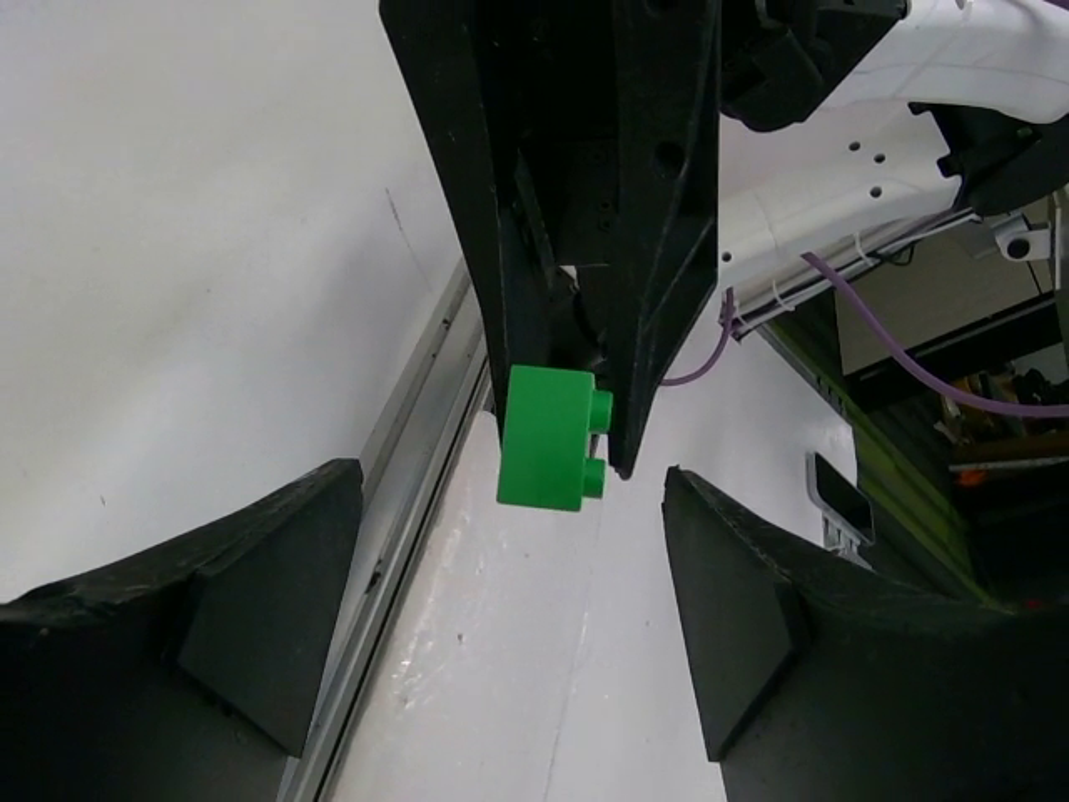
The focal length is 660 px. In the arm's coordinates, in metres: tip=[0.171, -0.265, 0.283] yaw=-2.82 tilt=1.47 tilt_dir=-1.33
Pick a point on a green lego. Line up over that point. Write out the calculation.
Green lego: pixel (552, 438)
Going straight down, the gripper lands at: (507, 480)
Gap right in the image: about 0.006 m
Gap up in the image: about 0.009 m
Image right, in the arm's axes = (cos(yaw), sin(yaw)) = (cos(-2.82), sin(-2.82)) = (-0.949, -0.316)
Image up, in the arm's axes = (-sin(yaw), cos(yaw)) = (0.316, -0.949)
Move = gap right * image right + gap up * image up = 0.006 * (-0.949, -0.316) + 0.009 * (0.316, -0.949) = (-0.003, -0.010) m
Goal = tip + move = (0.171, -0.265) + (-0.003, -0.010) = (0.168, -0.275) m
Length of the move = sqrt((-0.003)^2 + (-0.010)^2) = 0.010 m
Lined up already (within 0.02 m)? 0.010 < 0.02, so yes
